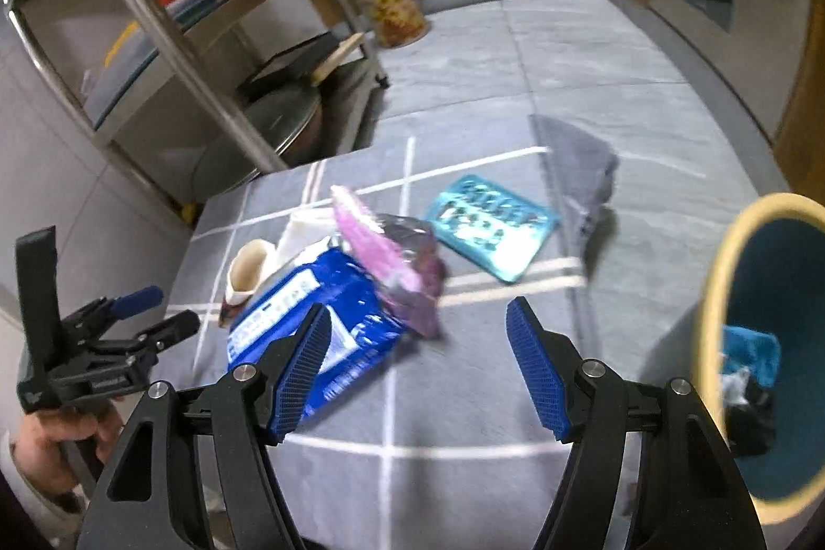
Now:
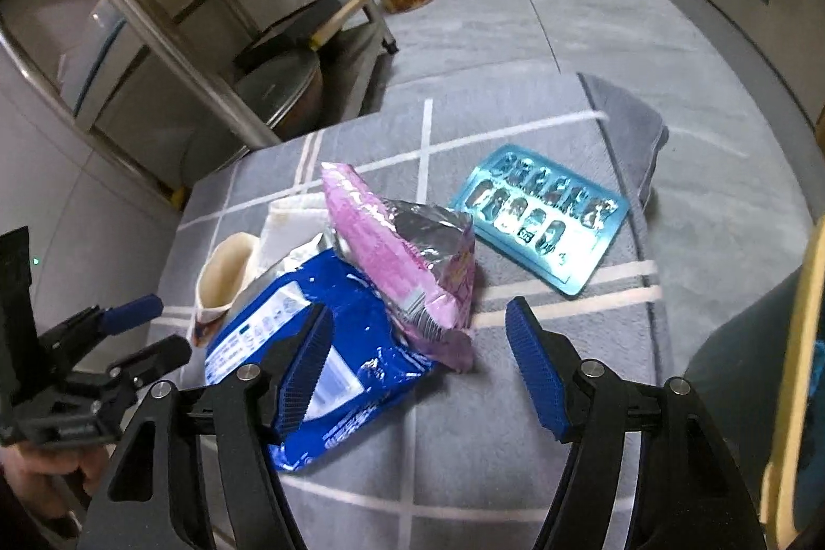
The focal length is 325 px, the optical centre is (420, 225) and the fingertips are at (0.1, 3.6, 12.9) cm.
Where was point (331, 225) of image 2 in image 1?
[337, 229]
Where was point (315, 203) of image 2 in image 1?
[325, 215]
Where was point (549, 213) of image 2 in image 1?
[494, 224]
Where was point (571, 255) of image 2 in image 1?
[509, 253]
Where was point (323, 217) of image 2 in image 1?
[331, 224]
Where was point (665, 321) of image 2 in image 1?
[587, 302]
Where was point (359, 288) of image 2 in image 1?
[356, 273]
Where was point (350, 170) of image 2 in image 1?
[352, 192]
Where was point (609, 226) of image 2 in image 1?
[540, 233]
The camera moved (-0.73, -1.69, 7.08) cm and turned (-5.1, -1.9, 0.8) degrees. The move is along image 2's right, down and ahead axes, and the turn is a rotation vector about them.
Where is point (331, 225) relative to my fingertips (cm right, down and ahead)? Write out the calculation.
Match in image 1: (337, 229)
Lens distortion: small
With the camera's turn undone = (337, 229) rotated by (5.1, 1.9, -0.8) degrees = (348, 201)
Parallax in y = 201 - 225 = -24 px
Pixels from centre = 201 - 225 = -24 px
Depth = (focal length · move down - pixels from centre · move ahead) / parallax = (325 · (-1.69) - (-24) · 7.08) / (-24) = (-549.25 - (-169.92)) / (-24) = -379.33 / (-24) = 15.8 cm
Right of the camera ≈ -4.5 cm
Down from the camera ≈ 0.0 cm
From the fingertips = (right, down, depth) - fingertips = (-4.5, 0.0, 15.8) - (0.1, 3.6, 12.9) = (-4.6, -3.6, 2.9) cm
Between the fingers? no
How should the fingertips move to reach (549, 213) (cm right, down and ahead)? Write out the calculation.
Match in image 1: (494, 224)
Lens distortion: too large to triangulate
Depth by eye ≈ 17.8 cm
Right of the camera ≈ 7.4 cm
Down from the camera ≈ -0.7 cm
From the fingertips = (right, down, depth) - fingertips = (7.4, -0.7, 17.8) - (0.1, 3.6, 12.9) = (7.3, -4.3, 4.9) cm
Between the fingers? no
